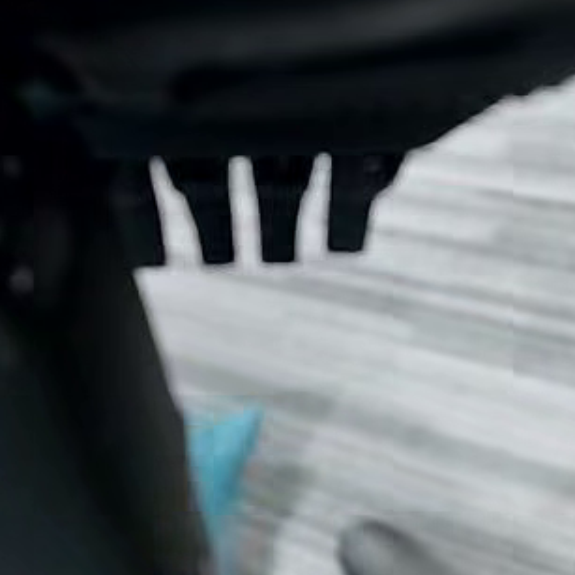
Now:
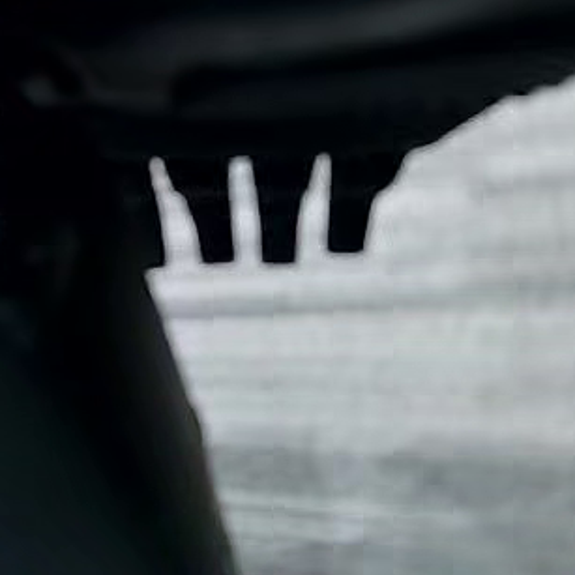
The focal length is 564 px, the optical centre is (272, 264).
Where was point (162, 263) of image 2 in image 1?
on the gripper
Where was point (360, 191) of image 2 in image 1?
on the gripper
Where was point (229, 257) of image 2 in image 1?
on the gripper
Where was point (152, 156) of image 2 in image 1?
on the gripper
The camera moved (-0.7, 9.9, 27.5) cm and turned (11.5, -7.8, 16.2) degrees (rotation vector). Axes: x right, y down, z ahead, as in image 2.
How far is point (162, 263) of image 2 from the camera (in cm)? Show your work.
In image 1: it moves with the camera, so can't triangulate
Depth by eye ≈ 16.9 cm
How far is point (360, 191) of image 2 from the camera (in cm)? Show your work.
In image 1: it moves with the camera, so can't triangulate
Depth by eye ≈ 15.6 cm
